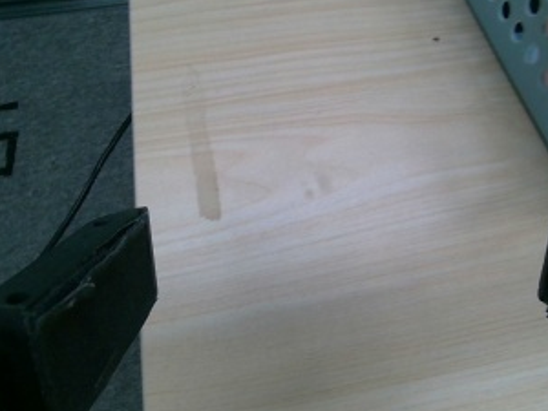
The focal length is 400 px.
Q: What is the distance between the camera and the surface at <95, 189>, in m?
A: approximately 0.914 meters
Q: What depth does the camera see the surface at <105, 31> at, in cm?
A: approximately 111.6 centimeters
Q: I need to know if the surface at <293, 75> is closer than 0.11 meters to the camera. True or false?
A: false
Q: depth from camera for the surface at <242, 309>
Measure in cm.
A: approximately 16.1 centimeters
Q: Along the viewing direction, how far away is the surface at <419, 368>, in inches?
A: approximately 5.8 inches
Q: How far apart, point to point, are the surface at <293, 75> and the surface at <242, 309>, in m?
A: approximately 0.121 meters
